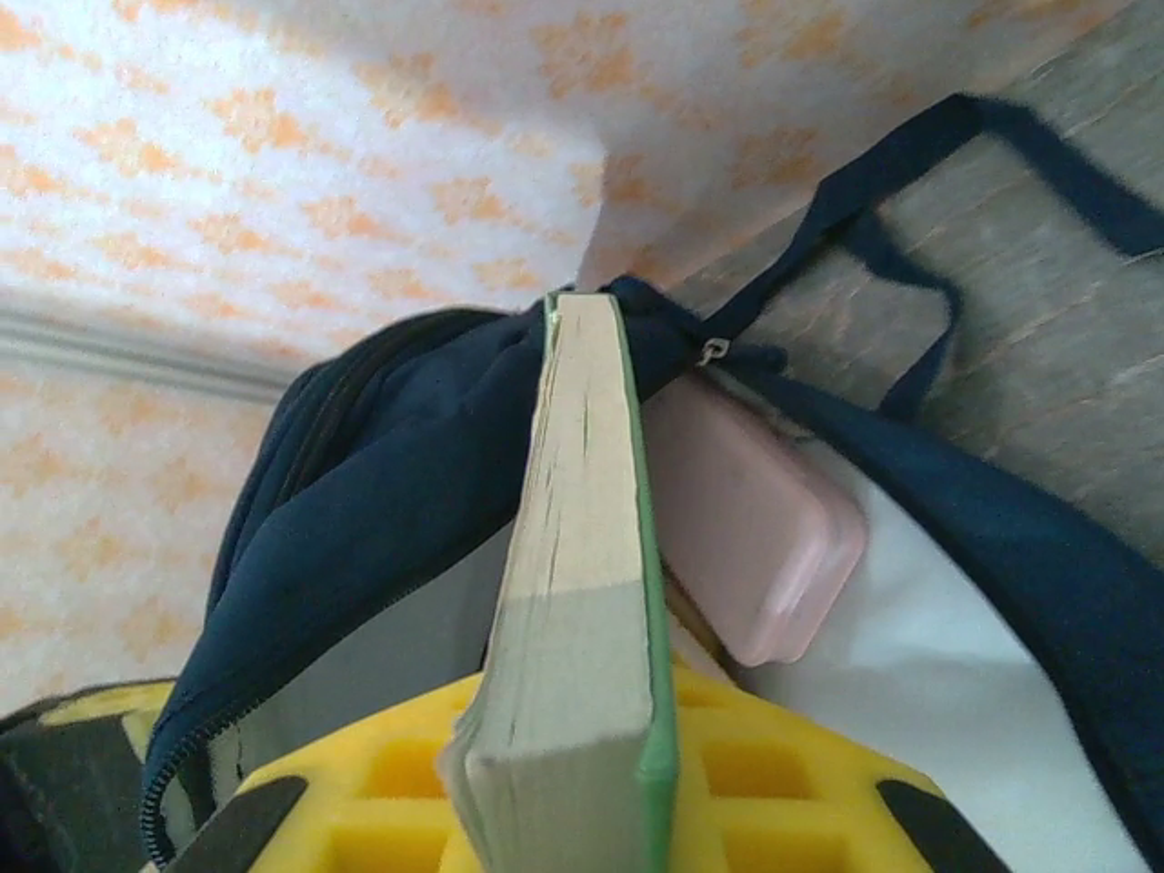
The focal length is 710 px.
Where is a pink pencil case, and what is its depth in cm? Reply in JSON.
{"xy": [761, 537], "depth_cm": 29.5}
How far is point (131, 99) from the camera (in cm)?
37.6
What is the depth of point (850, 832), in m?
0.06
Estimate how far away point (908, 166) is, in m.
0.35
